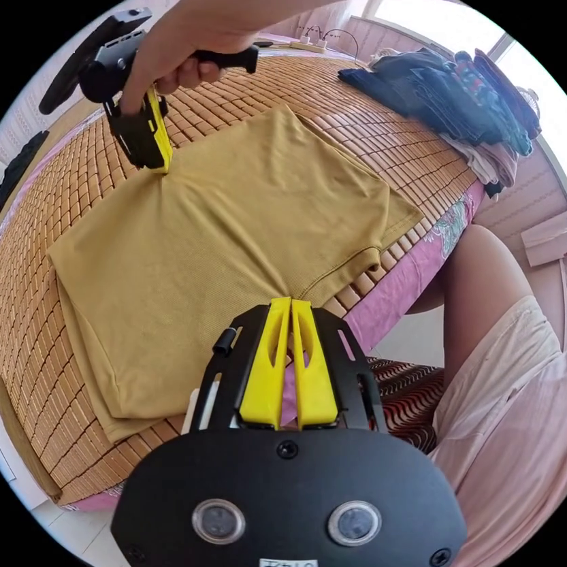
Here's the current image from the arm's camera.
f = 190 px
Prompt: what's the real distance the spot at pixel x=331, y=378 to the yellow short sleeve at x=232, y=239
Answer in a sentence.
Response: Between the spot at pixel x=331, y=378 and the yellow short sleeve at x=232, y=239, the distance is 6.4 in.

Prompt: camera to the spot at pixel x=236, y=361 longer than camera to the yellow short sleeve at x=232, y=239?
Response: no

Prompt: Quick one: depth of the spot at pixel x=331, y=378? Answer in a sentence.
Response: In camera coordinates, the spot at pixel x=331, y=378 has a depth of 2.7 in.

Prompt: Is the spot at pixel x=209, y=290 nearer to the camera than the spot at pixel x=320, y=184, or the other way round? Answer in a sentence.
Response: Comparing how far the spot at pixel x=320, y=184 and the spot at pixel x=209, y=290 are from the camera, the nearer is the spot at pixel x=209, y=290.

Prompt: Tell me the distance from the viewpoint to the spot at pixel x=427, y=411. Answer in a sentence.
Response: The depth at the spot at pixel x=427, y=411 is 8.2 in.

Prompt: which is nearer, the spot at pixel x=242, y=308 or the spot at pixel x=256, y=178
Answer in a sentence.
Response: The nearer to the camera, of the spot at pixel x=242, y=308 and the spot at pixel x=256, y=178, is the spot at pixel x=242, y=308.

